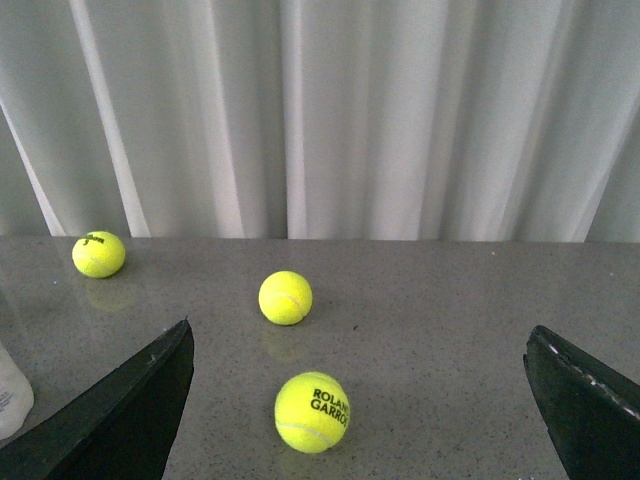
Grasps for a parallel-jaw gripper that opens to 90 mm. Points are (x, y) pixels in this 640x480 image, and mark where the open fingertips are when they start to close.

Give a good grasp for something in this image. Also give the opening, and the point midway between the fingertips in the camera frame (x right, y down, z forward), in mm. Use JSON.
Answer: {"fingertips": [[258, 313], [317, 291]], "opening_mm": 84, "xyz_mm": [-39, 72, 502]}

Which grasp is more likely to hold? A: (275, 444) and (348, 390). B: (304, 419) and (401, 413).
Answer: A

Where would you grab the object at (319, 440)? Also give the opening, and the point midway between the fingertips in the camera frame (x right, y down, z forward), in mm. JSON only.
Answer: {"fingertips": [[263, 415], [361, 413]], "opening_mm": 89, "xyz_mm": [-7, 154, 360]}

